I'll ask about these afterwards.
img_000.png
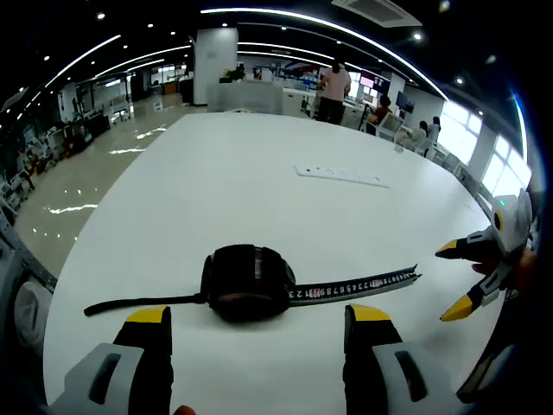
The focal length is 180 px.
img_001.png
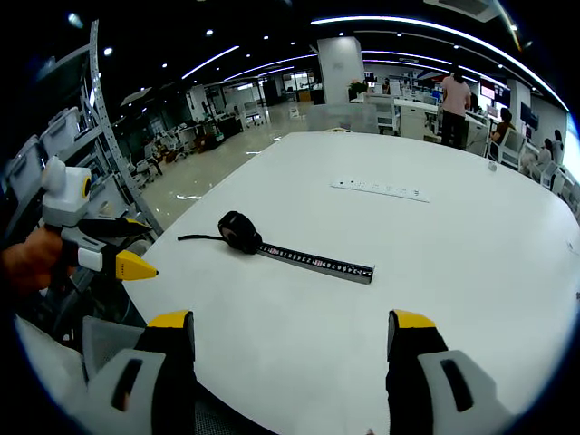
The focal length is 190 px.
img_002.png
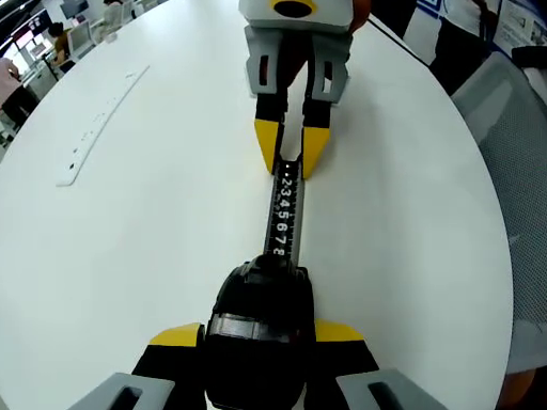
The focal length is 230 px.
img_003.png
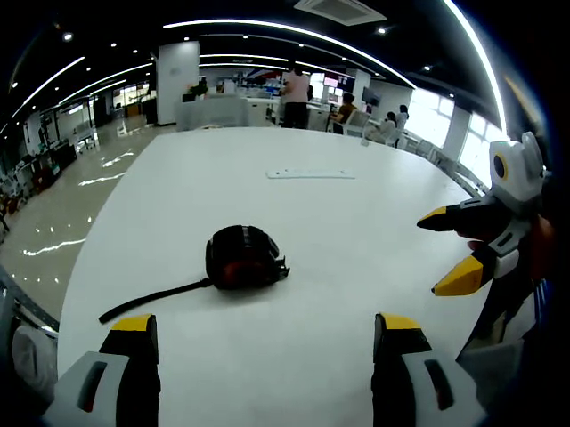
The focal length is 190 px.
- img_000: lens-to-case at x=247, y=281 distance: 137 mm.
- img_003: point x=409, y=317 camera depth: 218 mm.
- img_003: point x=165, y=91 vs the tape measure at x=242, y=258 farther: Point x=165, y=91.
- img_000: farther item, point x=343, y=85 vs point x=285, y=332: Point x=343, y=85.
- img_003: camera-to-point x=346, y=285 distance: 261 mm.
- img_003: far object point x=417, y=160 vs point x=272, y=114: Point x=272, y=114.
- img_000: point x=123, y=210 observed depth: 270 mm.
